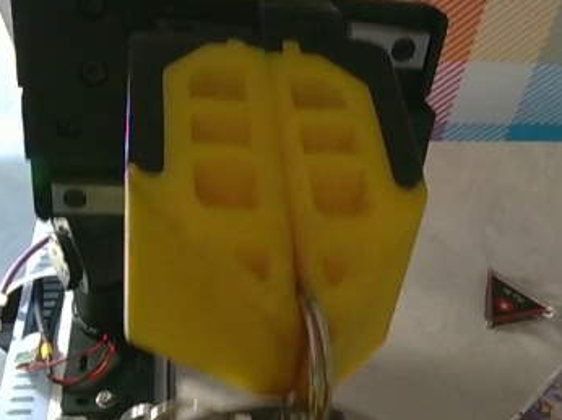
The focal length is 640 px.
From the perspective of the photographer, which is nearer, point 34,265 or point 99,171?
point 99,171

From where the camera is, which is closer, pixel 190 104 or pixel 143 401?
pixel 190 104

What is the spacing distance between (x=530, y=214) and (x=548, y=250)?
0.054 meters

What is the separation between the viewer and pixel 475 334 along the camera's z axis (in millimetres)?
565

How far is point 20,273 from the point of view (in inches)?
22.25

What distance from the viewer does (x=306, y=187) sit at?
0.103 metres

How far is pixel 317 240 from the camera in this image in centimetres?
9.7

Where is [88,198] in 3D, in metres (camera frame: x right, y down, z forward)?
(-0.050, -0.003, 0.162)

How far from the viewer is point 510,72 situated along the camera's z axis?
80.2cm

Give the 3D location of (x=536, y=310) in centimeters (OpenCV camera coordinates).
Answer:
(23.0, 9.1, 58.3)

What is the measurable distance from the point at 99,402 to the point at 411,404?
0.798 feet

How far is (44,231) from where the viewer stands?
602 millimetres

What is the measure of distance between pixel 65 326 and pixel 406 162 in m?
0.474

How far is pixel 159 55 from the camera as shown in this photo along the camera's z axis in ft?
0.386

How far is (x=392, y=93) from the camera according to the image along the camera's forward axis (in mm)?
123

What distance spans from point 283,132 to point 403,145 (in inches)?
0.84

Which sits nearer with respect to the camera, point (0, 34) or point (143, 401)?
point (143, 401)

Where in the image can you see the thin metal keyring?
(311, 336)
